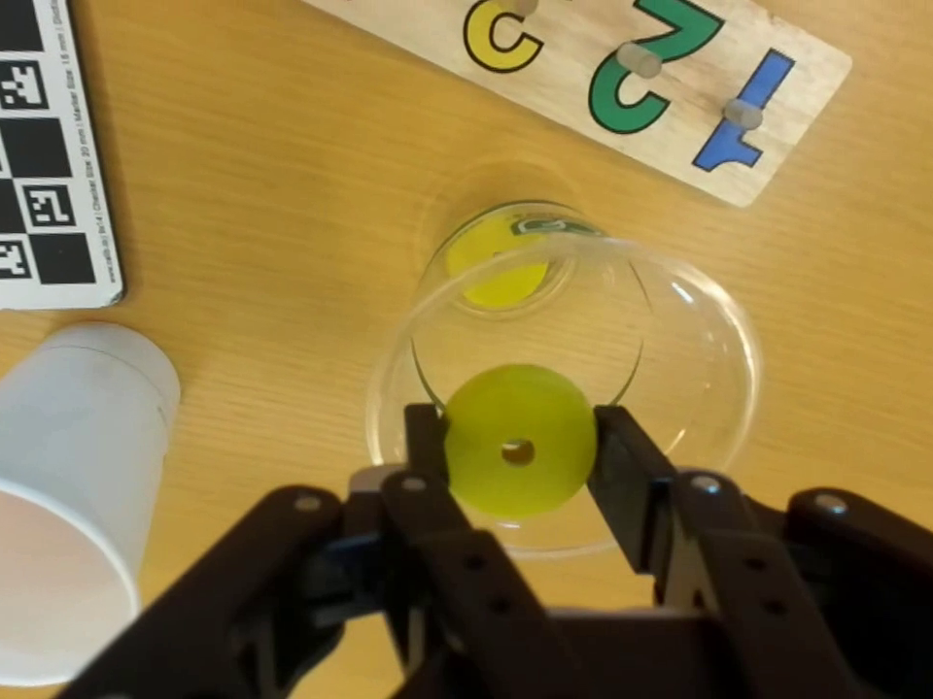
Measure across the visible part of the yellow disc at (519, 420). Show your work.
Real size ≈ 3.7 cm
Edge pixels: (517, 364), (524, 518)
Size in the image = √((524 - 517)² + (518 - 364)²) = 154 px
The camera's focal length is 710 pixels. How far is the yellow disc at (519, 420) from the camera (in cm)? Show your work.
Distance from the camera = focal length · real size / size in the image = 710 · 3.7 / 154 = 17.1 cm
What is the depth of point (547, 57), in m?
0.223
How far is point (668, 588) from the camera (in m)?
0.124
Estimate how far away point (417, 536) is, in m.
0.107
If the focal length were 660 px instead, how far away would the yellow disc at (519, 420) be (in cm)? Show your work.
Distance from the camera = focal length · real size / size in the image = 660 · 3.7 / 154 = 15.9 cm
